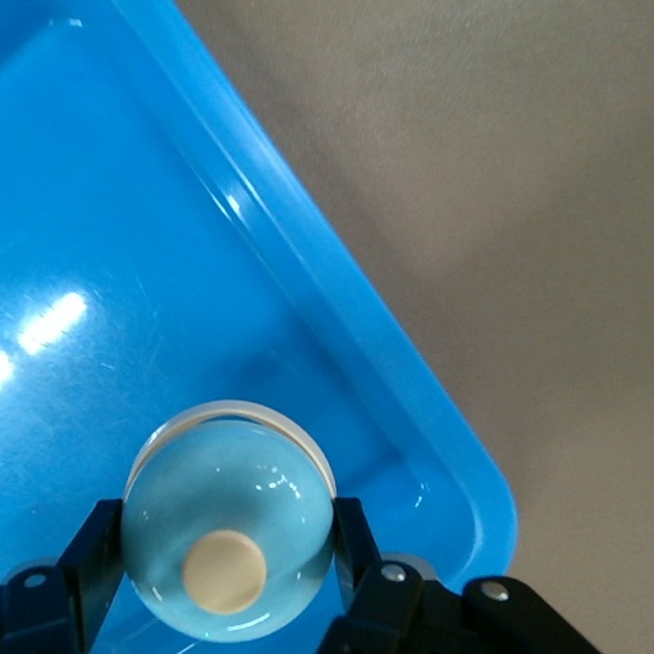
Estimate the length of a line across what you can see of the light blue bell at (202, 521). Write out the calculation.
Actual size ≈ 5.5 cm
Opposite edges: (123, 521), (331, 521)
Apparent size = 331 - 123 = 208 px
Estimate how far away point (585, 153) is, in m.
0.178
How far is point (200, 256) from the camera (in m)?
0.186
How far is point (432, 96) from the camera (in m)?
0.176
